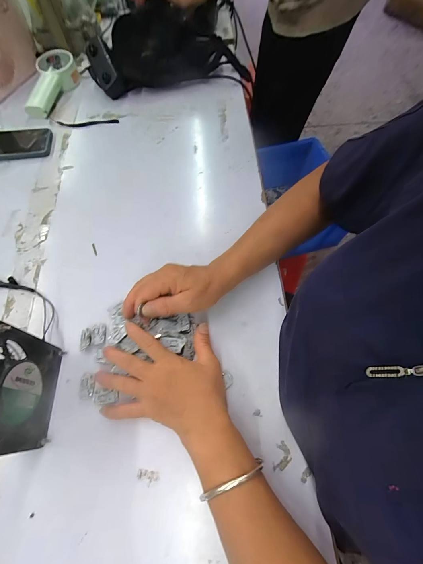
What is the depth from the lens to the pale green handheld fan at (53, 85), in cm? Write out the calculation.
Edge pixels: (62, 49), (45, 118)
Real size parallel to the image plane ≈ 15.1 cm
Apparent size = √((62 - 45)² + (118 - 49)²) = 71 px
Focal length ≈ 250 px
Depth = focal length · real size / apparent size = 250 · 15.1 / 71 = 53.2 cm
